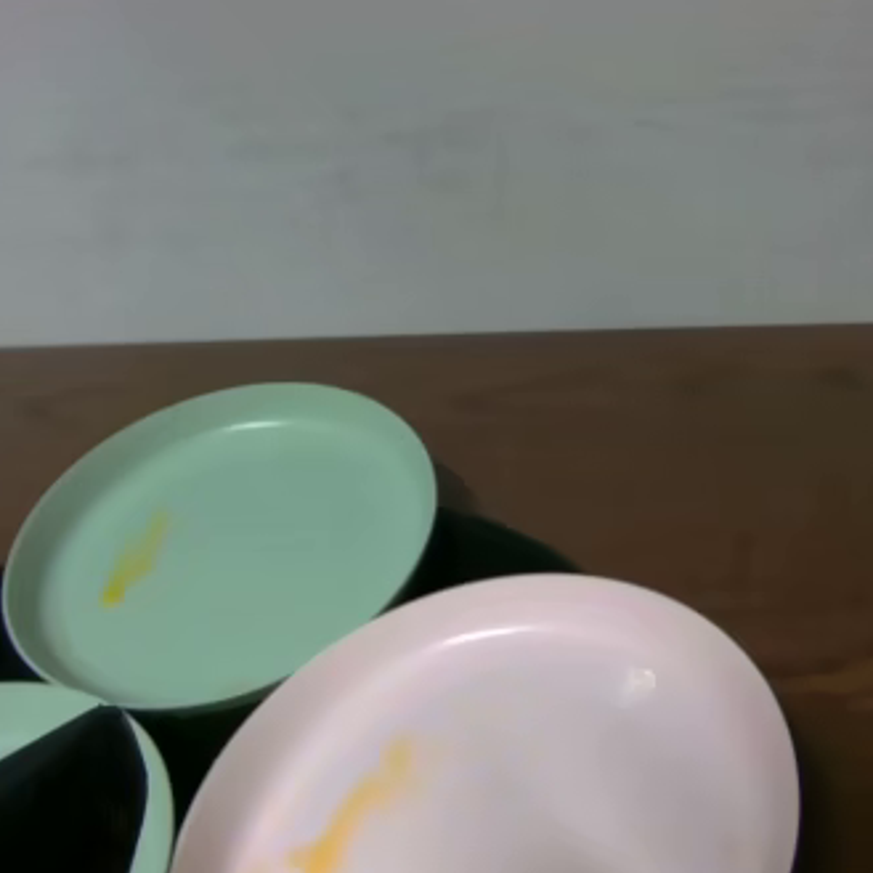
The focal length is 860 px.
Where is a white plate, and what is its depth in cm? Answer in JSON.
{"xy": [510, 770], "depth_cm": 27.4}
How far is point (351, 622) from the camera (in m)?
0.339
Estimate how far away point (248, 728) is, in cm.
28.5
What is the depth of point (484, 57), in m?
0.520
